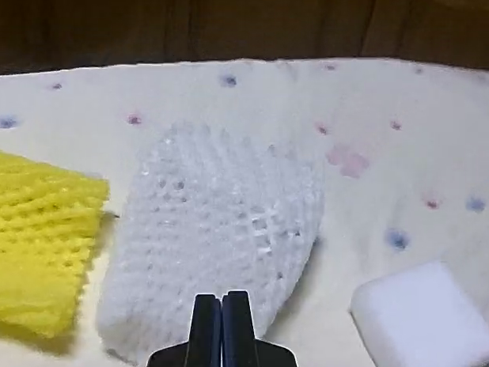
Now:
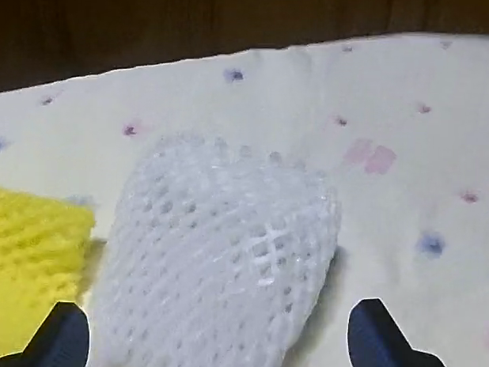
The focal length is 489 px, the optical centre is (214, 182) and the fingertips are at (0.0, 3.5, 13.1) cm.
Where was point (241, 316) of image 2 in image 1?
[241, 278]
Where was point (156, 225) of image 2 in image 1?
[169, 198]
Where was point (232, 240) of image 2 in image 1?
[234, 215]
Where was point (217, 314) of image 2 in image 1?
[221, 276]
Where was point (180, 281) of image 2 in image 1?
[190, 247]
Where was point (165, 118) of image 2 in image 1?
[167, 111]
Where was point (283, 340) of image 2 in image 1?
[275, 301]
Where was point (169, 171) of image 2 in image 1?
[180, 154]
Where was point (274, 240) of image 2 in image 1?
[271, 216]
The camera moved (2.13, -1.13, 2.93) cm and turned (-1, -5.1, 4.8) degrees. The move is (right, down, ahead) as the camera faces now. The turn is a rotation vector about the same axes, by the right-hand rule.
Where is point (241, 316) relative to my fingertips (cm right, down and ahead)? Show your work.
Match in image 1: (241, 278)
Lens distortion: small
With the camera's turn undone = (241, 278) rotated by (1, 5.1, -4.8) degrees = (292, 266)
Parallax in x = 292 − 241 = 51 px
Pixels from centre = 292 − 214 = 78 px
Depth = (focal length × move right − pixels from centre × move ahead) ÷ parallax = (489 × 2.13 − 78 × 2.93) ÷ 51 = (1041.57 − 228.54) ÷ 51 = 813.03 ÷ 51 = 15.9 cm
Right of the camera = (x − centre x) × depth ÷ focal length = (241 − 214) × 15.9 ÷ 489 = 0.9 cm
Down from the camera = (y − centre y) × depth ÷ focal length = (316 − 182) × 15.9 ÷ 489 = 4.4 cm
Offset = (right, down, depth) − fingertips = (0.9, 4.4, 15.9) − (0.0, 3.5, 13.1) = (0.9, 0.9, 2.8) cm
Is that point where the fingertips would close? no
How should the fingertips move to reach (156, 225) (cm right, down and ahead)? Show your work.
Match in image 1: (169, 198)
Lens distortion: small
With the camera's turn undone = (169, 198) rotated by (1, 5.1, -4.8) degrees = (214, 191)
Parallax in x = 214 − 156 = 58 px
Pixels from centre = 214 − 214 = 0 px
Depth = (focal length × move right − pixels from centre × move ahead) ÷ parallax = (489 × 2.13 − 0 × 2.93) ÷ 58 = (1041.57 − 0) ÷ 58 = 1041.57 ÷ 58 = 18.0 cm
Right of the camera = (x − centre x) × depth ÷ focal length = (156 − 214) × 18.0 ÷ 489 = -2.1 cm
Down from the camera = (y − centre y) × depth ÷ focal length = (225 − 182) × 18.0 ÷ 489 = 1.6 cm
Offset = (right, down, depth) − fingertips = (-2.1, 1.6, 18.0) − (0.0, 3.5, 13.1) = (-2.1, -1.9, 4.9) cm
Is that point where the fingertips would close? no
